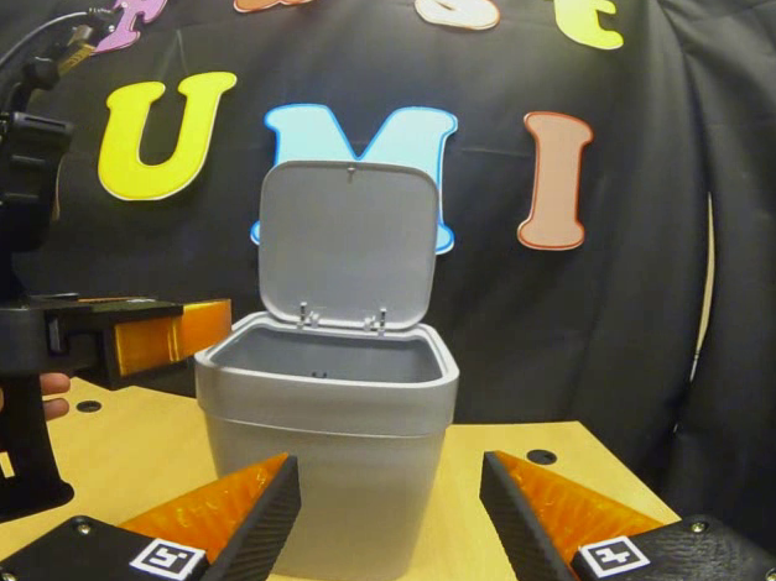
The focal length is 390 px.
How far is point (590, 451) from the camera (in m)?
0.618
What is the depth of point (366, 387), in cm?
22.7
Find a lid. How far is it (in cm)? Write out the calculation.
Position in the image: (350, 214)
Endpoints: (260, 240), (435, 249)
Apparent span = sqrt((435 - 260)^2 + (249 - 240)^2) = 175 px
Actual span: about 19.0 cm
Depth = focal length * actual span / apparent span = 390 * 19.0 / 175 = 42.3 cm
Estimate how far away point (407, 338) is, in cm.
43.9
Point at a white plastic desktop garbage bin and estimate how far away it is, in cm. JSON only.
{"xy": [362, 350], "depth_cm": 44.9}
